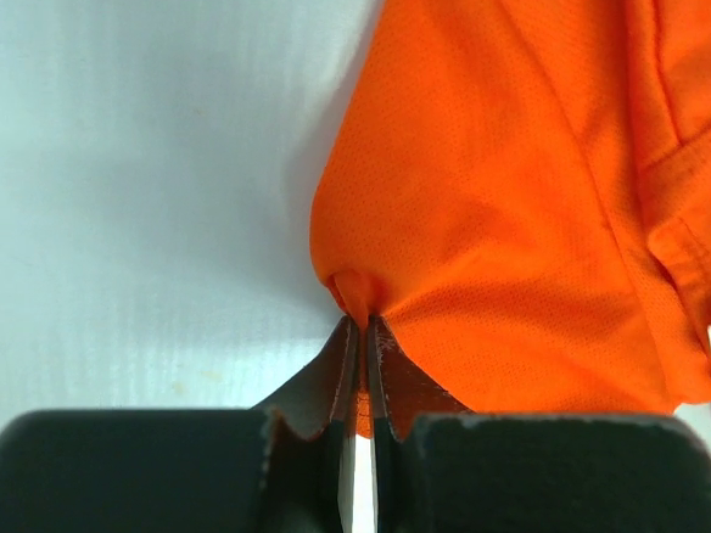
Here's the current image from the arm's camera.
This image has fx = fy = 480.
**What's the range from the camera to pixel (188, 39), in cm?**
It's about 11.0 cm away.

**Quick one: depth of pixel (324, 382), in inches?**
About 3.6 in from the camera.

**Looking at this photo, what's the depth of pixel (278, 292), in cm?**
Its depth is about 14.1 cm.

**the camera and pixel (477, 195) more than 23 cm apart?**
no

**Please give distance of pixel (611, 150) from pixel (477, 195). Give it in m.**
Approximately 0.042 m.

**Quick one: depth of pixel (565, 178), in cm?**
13.7 cm or so.

